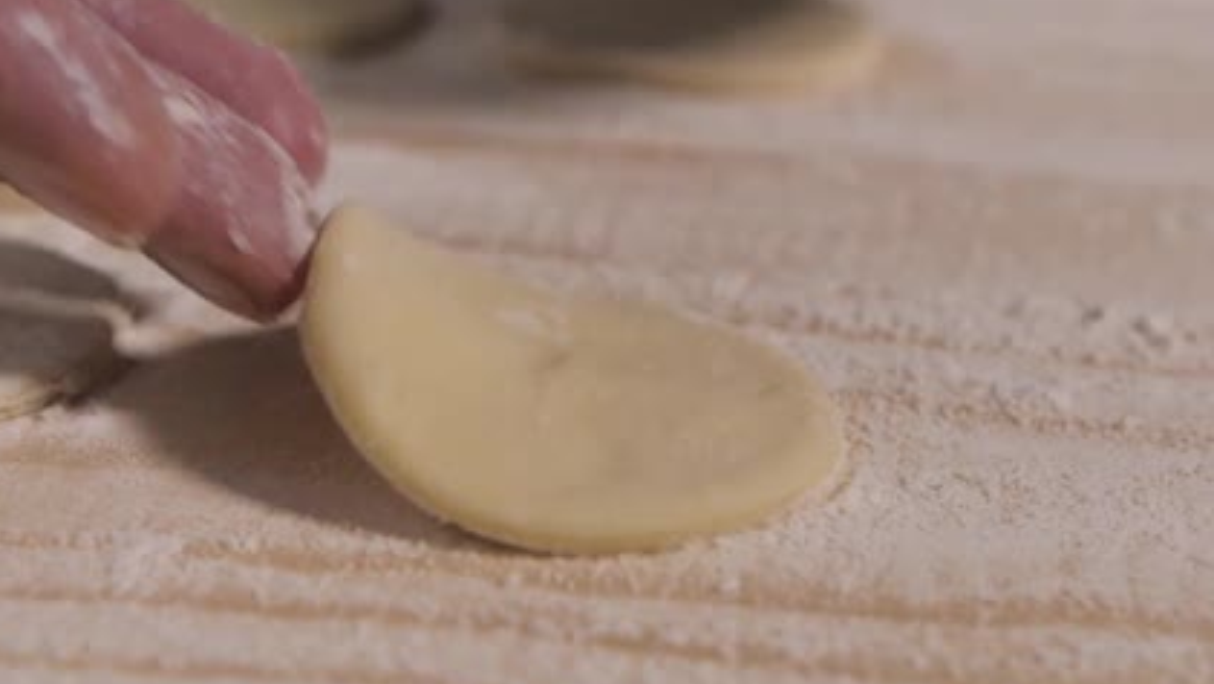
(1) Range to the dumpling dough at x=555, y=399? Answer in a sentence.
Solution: The camera is 13.8 inches from the dumpling dough at x=555, y=399.
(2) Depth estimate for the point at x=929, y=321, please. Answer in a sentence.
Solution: The point at x=929, y=321 sits about 15.3 inches away.
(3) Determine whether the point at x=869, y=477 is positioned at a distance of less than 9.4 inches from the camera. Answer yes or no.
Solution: no
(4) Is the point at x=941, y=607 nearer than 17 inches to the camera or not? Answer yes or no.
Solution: yes
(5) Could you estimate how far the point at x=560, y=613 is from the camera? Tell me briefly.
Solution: Roughly 12.9 inches.
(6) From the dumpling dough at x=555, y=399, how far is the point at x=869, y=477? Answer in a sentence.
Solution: I get 1.5 inches.
